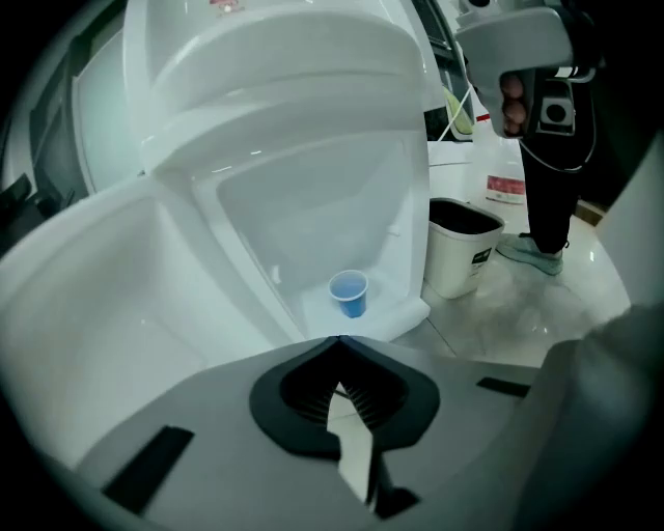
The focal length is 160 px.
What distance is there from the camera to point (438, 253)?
0.34 meters

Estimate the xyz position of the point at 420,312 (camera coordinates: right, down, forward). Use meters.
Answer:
(0.201, 0.115, 0.325)

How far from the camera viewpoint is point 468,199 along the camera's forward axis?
0.56 metres

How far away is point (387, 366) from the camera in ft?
0.21

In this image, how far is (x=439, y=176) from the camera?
495mm

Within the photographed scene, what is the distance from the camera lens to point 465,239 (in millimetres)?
268

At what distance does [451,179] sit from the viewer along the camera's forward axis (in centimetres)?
51.2

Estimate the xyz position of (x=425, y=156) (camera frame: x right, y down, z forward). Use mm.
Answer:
(146, -170, 198)

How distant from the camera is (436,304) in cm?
36.3

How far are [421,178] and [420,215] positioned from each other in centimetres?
6.1

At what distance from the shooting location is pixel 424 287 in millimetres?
395

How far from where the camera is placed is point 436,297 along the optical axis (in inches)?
14.75

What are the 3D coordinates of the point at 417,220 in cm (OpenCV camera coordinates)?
(14.6, -7.4, 24.8)

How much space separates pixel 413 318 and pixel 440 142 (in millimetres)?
661
